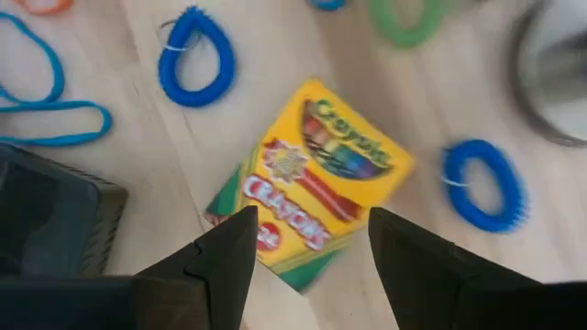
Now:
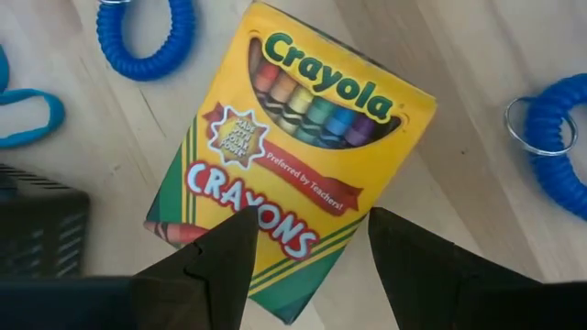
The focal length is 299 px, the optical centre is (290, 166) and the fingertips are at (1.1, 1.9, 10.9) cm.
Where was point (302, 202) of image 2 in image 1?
[323, 211]
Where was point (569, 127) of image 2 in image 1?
[467, 169]
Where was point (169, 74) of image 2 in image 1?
[209, 103]
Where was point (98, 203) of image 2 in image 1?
[134, 197]
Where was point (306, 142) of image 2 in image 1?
[331, 172]
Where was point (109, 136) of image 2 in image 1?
[151, 144]
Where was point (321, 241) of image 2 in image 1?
[333, 240]
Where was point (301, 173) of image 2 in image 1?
[325, 192]
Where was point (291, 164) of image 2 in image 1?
[319, 185]
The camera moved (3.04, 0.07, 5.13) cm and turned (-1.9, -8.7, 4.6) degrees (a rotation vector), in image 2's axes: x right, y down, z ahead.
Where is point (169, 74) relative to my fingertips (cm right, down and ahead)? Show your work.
In image 1: (209, 103)
Lens distortion: small
Corrected for the turn = (209, 103) rotated by (1.9, 8.7, -4.6) degrees = (251, 99)
Shift in x = 251 − 169 = 82 px
Pixels from centre = 251 − 290 = -39 px
Depth = (focal length × move right − pixels from centre × move ahead) ÷ shift = (299 × 3.04 − (-39) × 5.13) ÷ 82 = (908.96 − (-200.07)) ÷ 82 = 1109.03 ÷ 82 = 13.5 cm
Right of the camera = (x − centre x) × depth ÷ focal length = (169 − 290) × 13.5 ÷ 299 = -5.5 cm
Down from the camera = (y − centre y) × depth ÷ focal length = (74 − 166) × 13.5 ÷ 299 = -4.2 cm
From the fingertips = (right, down, depth) − fingertips = (-5.5, -4.2, 13.5) − (1.1, 1.9, 10.9) = (-6.6, -6.1, 2.6) cm
Would closing now pinch that exact spot? no
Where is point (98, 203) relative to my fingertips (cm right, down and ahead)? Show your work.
In image 1: (134, 197)
Lens distortion: small
Corrected for the turn = (134, 197) rotated by (1.9, 8.7, -4.6) degrees = (191, 195)
Shift in x = 191 − 98 = 93 px
Pixels from centre = 191 − 290 = -99 px
Depth = (focal length × move right − pixels from centre × move ahead) ÷ shift = (299 × 3.04 − (-99) × 5.13) ÷ 93 = (908.96 − (-507.87)) ÷ 93 = 1416.83 ÷ 93 = 15.2 cm
Right of the camera ≈ -9.9 cm
Down from the camera ≈ 1.9 cm
From the fingertips = (right, down, depth) − fingertips = (-9.9, 1.9, 15.2) − (1.1, 1.9, 10.9) = (-11.0, 0.0, 4.3) cm
Would closing now pinch that exact spot? no
